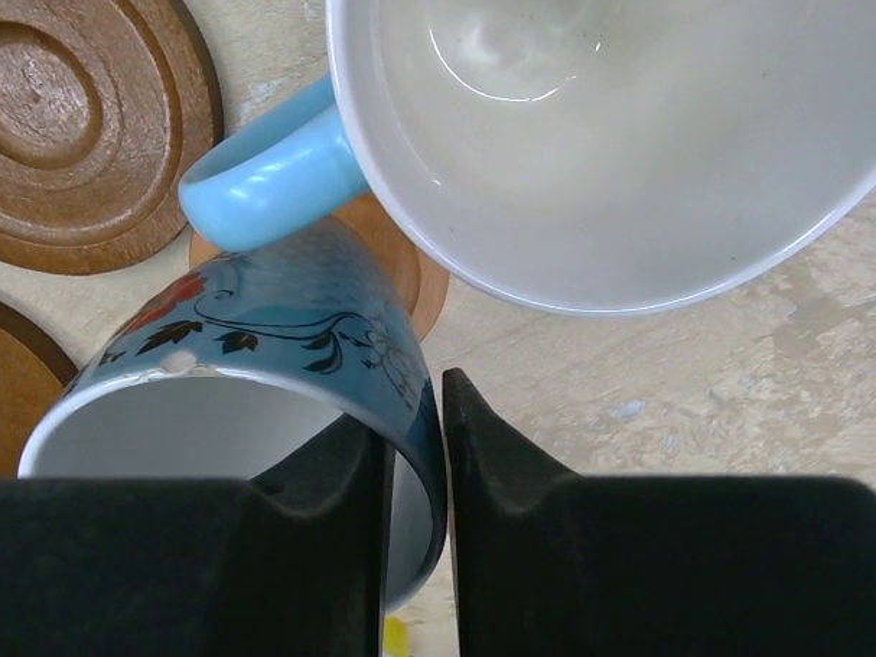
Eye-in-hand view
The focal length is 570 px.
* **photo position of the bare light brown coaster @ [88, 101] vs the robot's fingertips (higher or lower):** Higher.
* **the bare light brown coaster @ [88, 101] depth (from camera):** 17cm.
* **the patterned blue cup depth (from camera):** 10cm.
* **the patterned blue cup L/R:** Left.
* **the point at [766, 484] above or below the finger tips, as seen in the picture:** Below.
